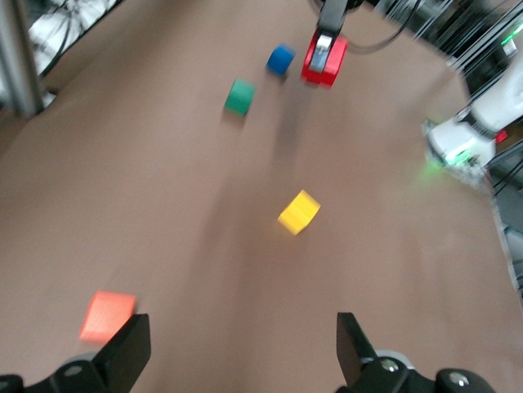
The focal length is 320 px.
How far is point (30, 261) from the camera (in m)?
0.43
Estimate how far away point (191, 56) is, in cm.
75.7
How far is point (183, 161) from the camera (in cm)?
60.3
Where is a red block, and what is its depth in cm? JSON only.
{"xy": [334, 60], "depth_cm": 50.1}
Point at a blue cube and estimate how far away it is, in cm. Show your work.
Location: (280, 58)
Opposite edges: (270, 55), (289, 64)
Size in the image = sqrt((289 - 270)^2 + (64 - 55)^2) = 21 px
Physical size ≈ 5.5 cm
Distance from the camera = focal length * physical size / size in the image = 320 * 5.5 / 21 = 83.8 cm
